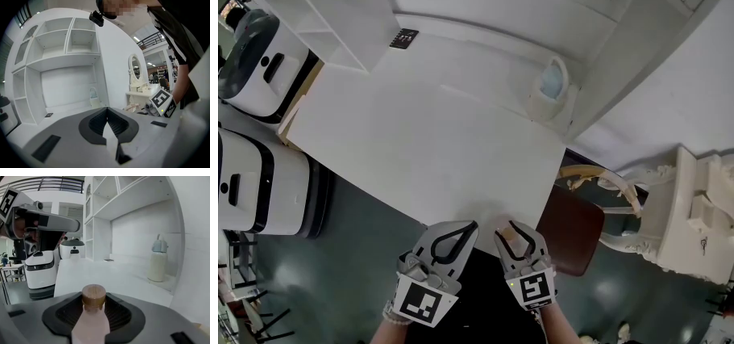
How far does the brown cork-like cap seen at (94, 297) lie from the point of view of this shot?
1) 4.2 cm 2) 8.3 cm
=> 2)
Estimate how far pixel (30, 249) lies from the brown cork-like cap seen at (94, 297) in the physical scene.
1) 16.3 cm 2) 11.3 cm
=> 1)
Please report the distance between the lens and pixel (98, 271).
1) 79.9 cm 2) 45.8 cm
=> 2)
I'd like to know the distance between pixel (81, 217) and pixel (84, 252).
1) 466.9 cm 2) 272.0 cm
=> 2)
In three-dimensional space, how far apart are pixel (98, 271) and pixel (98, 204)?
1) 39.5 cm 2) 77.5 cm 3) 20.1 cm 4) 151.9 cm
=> 2)
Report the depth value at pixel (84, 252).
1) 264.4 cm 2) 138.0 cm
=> 2)
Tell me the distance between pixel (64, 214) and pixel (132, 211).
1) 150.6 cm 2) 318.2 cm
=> 2)
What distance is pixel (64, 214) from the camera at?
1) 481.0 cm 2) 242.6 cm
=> 2)
